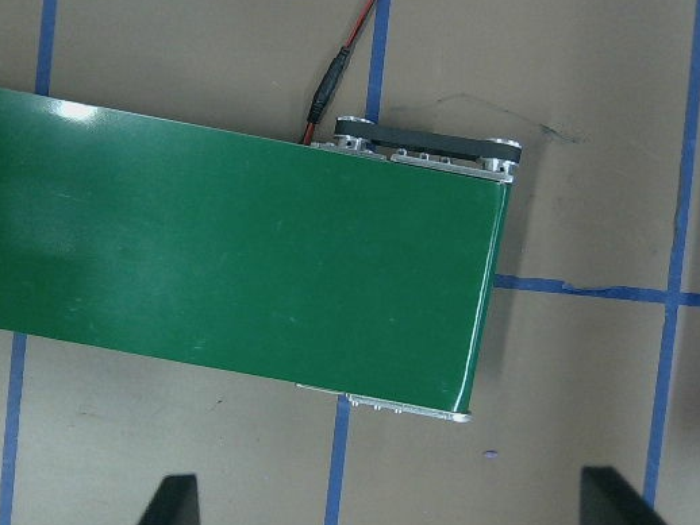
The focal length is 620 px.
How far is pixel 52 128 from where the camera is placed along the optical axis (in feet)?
1.27

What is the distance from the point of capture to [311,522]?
0.48 meters

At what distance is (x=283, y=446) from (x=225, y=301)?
139 mm

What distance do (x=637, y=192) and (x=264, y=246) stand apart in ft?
0.93

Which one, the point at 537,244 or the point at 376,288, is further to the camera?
the point at 537,244

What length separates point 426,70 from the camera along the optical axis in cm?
46.0

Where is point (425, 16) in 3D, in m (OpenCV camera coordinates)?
(0.055, -0.182, 0.457)

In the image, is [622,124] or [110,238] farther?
[622,124]

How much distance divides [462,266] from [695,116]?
0.23 m

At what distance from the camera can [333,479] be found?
1.559 ft

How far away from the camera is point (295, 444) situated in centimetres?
47.3

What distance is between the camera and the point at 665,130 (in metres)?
0.47

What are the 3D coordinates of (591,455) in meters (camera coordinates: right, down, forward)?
(0.184, 0.147, 0.480)

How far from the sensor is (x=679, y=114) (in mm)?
466

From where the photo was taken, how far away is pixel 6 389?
464 millimetres

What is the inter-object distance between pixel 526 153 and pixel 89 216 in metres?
0.31

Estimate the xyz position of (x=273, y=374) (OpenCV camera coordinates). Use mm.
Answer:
(-49, 72, 401)

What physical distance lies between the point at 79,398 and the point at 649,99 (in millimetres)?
481

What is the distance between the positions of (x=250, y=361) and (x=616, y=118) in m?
0.32

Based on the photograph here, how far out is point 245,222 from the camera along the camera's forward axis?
0.39 metres

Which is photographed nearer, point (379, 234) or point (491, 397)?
point (379, 234)
